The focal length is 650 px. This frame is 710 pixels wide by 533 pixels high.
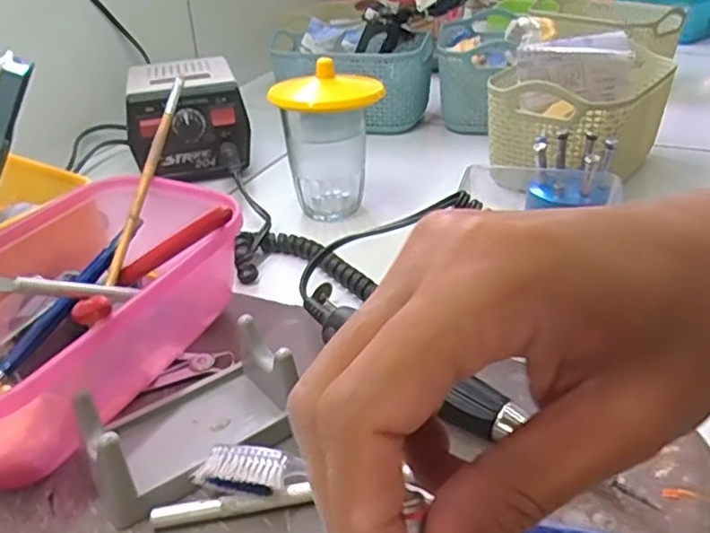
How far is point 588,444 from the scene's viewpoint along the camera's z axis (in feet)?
0.462

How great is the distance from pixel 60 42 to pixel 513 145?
46.2 cm

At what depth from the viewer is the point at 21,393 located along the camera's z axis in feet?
0.838

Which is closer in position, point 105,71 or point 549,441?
point 549,441

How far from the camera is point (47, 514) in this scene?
0.277 metres

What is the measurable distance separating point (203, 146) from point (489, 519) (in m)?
0.490

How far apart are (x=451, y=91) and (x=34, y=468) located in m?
0.508

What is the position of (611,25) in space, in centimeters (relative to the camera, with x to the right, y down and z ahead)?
(28.4, -26.6, 71.7)

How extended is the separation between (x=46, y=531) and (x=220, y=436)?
80mm

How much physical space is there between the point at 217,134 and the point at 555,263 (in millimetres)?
479

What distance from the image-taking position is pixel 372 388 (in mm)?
129

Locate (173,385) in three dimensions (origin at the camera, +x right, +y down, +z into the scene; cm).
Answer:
(-9.6, 6.3, 34.5)

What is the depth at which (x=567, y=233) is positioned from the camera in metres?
0.138

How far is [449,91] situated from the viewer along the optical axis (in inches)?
25.51

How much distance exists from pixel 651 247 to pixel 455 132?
0.543 m

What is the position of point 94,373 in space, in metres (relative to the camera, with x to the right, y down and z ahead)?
(-0.130, 0.054, 0.324)

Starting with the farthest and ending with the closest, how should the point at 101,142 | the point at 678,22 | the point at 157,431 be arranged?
the point at 678,22 → the point at 101,142 → the point at 157,431

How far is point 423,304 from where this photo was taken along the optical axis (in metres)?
0.133

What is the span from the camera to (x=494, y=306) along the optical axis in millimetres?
130

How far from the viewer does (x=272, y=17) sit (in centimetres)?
115.8

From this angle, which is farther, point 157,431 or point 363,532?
point 157,431

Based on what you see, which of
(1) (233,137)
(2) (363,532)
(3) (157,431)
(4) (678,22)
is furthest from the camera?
(4) (678,22)
